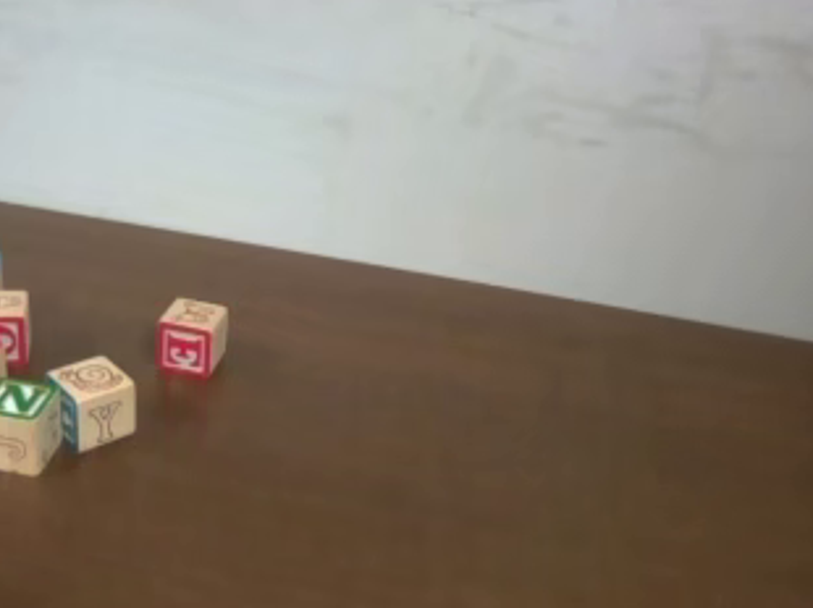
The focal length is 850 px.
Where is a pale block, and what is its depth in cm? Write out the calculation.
Location: (98, 391)
Endpoints: (85, 363), (108, 441)
Apparent span = √((108 - 85)² + (441 - 363)²) = 81 px
Real span ≈ 3.8 cm
Distance = focal length × real span / apparent span = 850 × 3.8 / 81 = 39.9 cm
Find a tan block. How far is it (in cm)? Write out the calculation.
Location: (17, 410)
Endpoints: (8, 471), (23, 381)
Apparent span = √((23 - 8)² + (471 - 381)²) = 91 px
Real span ≈ 4.1 cm
Distance = focal length × real span / apparent span = 850 × 4.1 / 91 = 38.3 cm
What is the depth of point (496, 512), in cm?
39.9
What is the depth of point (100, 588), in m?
0.328
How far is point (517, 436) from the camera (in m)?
0.458
